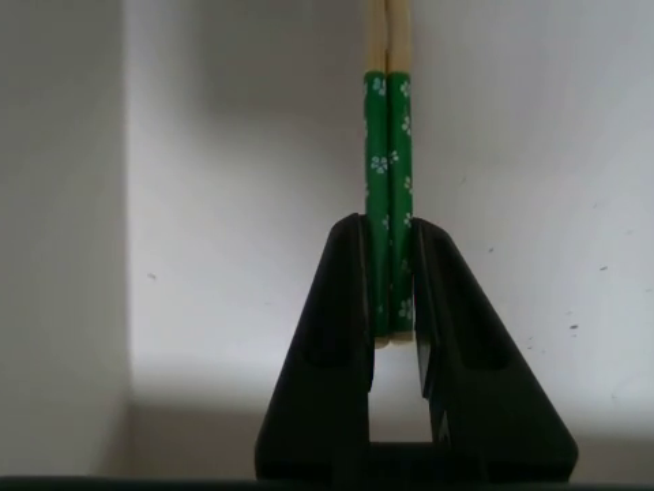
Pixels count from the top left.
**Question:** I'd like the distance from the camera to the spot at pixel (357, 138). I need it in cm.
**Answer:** ~18.6 cm

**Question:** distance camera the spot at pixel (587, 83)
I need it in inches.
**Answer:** ~7.4 in

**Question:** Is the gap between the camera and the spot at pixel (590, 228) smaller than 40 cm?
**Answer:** yes

